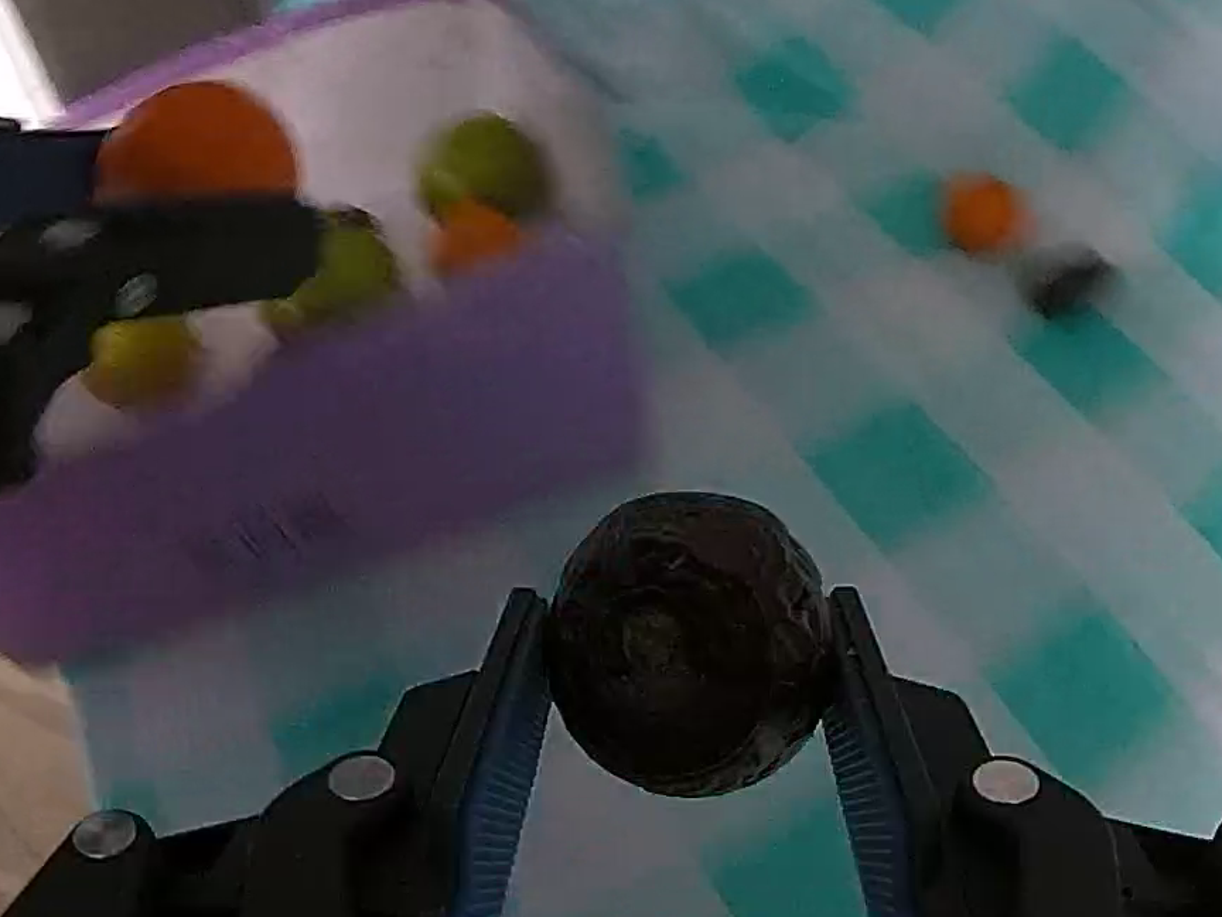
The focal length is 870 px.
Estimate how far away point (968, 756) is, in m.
0.084
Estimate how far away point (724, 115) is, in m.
0.473
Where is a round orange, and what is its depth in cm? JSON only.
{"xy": [477, 231], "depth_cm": 37.1}
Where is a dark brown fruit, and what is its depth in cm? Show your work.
Pixel: (689, 647)
Edges: (680, 492), (697, 796)
Size in pixels = sqrt((697 - 680)**2 + (796 - 492)**2) = 304 px
Physical size ~ 4.0 cm
Depth = focal length * physical size / size in pixels = 870 * 4.0 / 304 = 11.4 cm
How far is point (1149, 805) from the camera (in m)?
0.239
